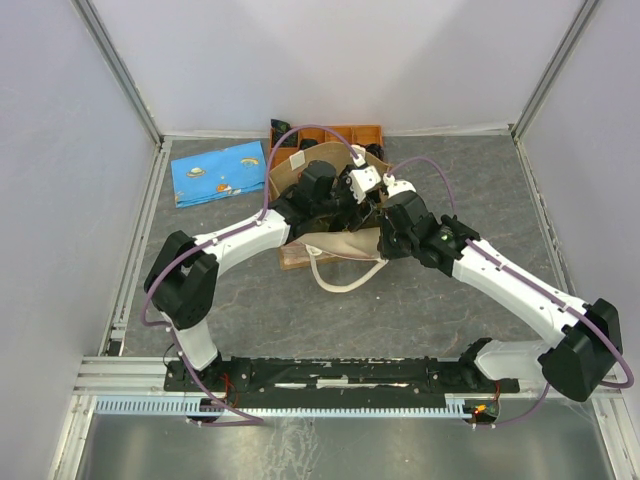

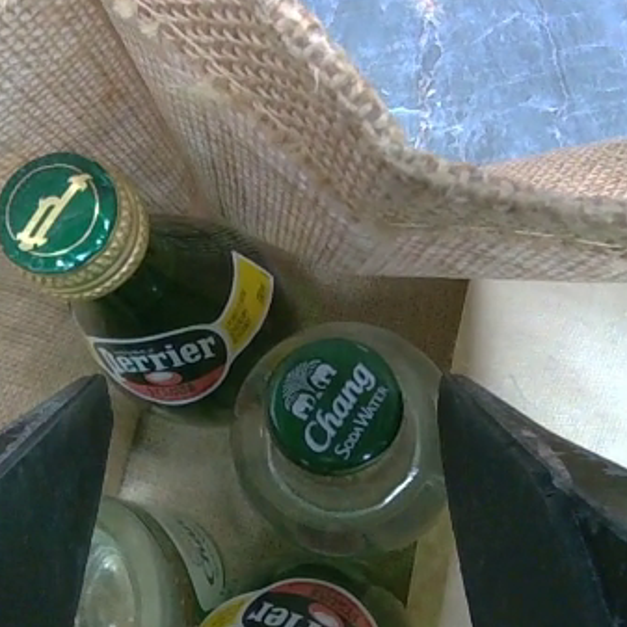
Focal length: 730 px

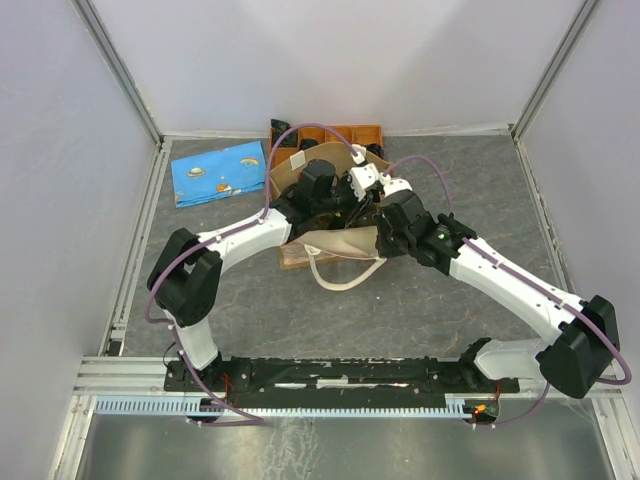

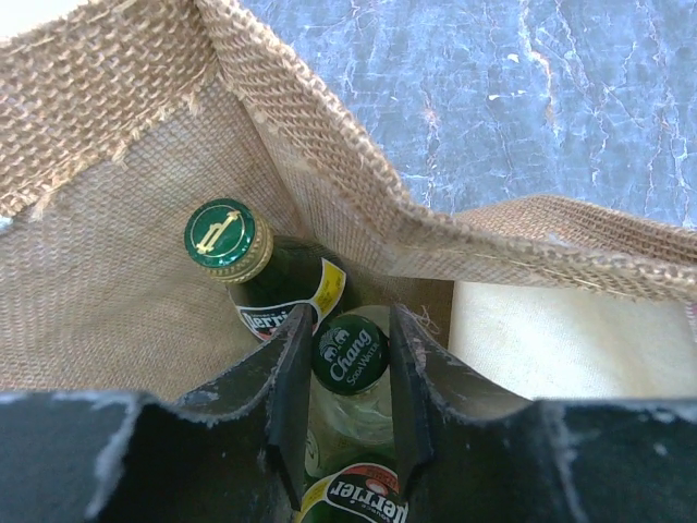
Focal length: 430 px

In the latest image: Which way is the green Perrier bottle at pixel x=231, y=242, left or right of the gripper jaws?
left

